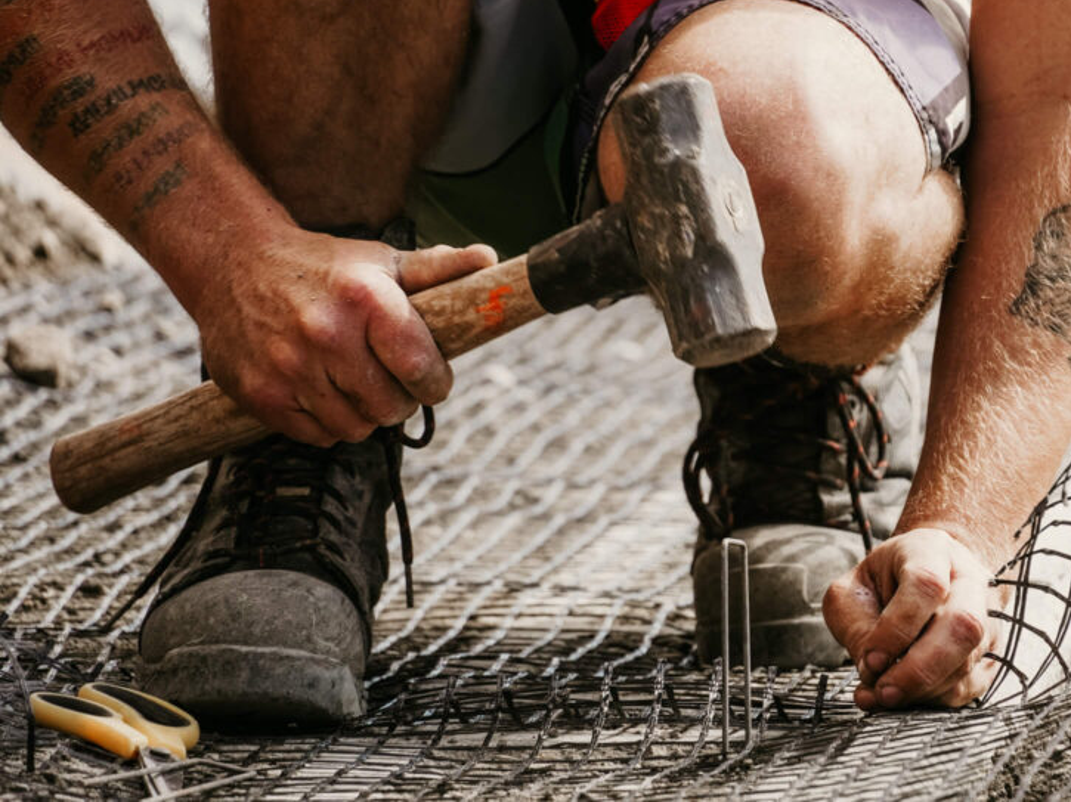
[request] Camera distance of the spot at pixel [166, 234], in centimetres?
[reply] 122 centimetres.
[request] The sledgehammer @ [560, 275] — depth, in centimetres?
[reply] 117 centimetres.
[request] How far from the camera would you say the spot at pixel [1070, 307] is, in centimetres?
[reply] 130 centimetres.
